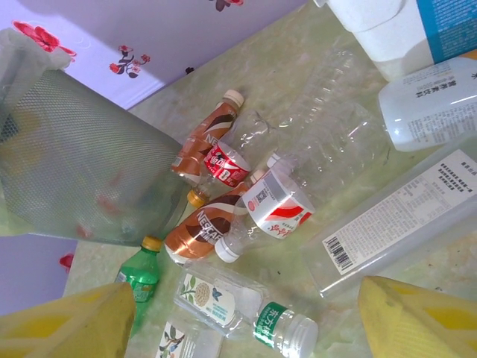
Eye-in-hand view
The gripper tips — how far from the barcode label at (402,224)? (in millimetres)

173

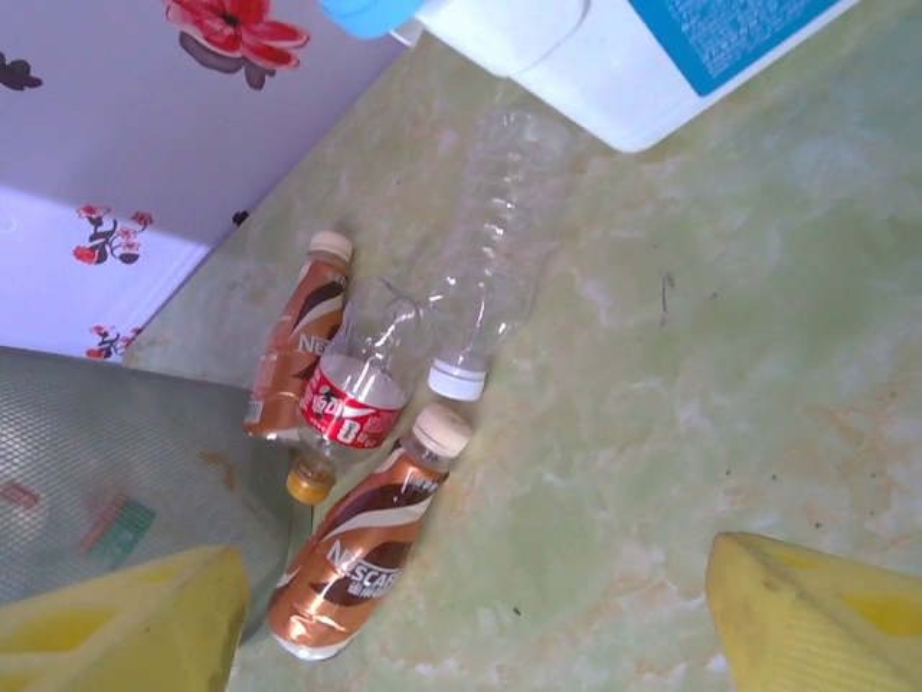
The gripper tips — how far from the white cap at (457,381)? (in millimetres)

225

